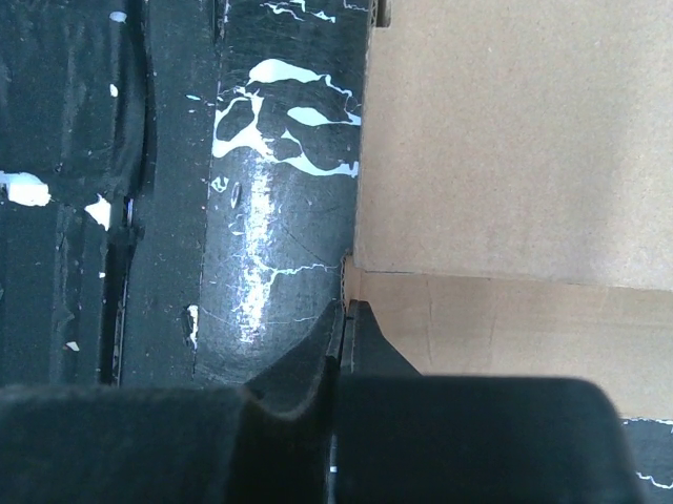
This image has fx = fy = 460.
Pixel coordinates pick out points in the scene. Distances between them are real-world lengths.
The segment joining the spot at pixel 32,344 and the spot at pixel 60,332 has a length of 13 mm.
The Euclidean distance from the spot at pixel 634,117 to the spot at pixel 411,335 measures 115 mm.
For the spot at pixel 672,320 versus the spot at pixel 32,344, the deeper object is the spot at pixel 32,344.
